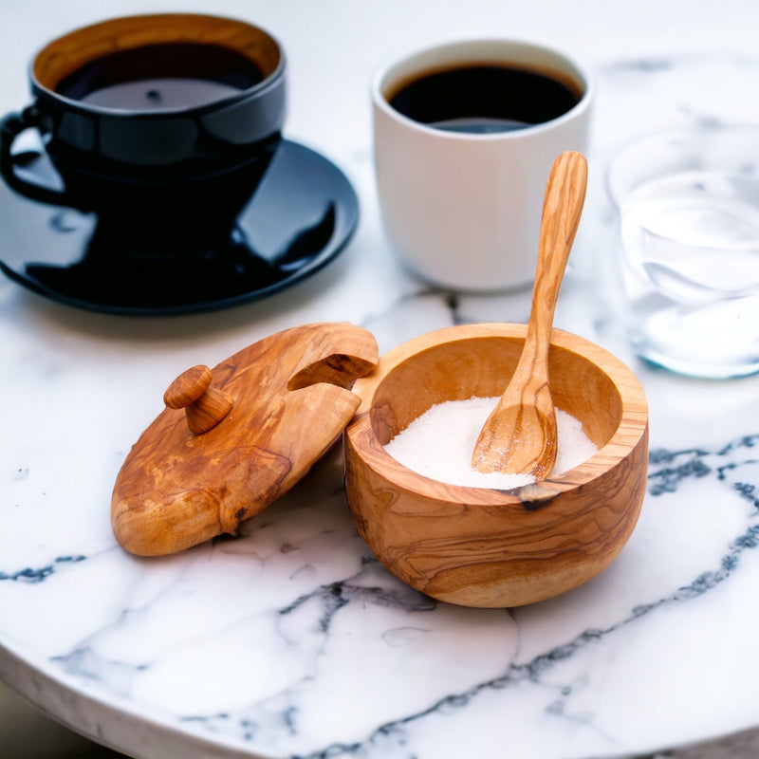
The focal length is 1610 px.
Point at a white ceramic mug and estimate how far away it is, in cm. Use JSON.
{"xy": [471, 172], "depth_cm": 59.7}
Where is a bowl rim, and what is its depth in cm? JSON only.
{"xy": [530, 490], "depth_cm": 46.6}
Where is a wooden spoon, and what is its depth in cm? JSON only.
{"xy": [528, 381], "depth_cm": 52.2}
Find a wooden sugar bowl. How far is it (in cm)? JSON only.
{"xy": [481, 517], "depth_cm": 46.6}
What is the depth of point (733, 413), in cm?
57.8
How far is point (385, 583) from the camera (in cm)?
51.7
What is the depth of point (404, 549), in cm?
48.6
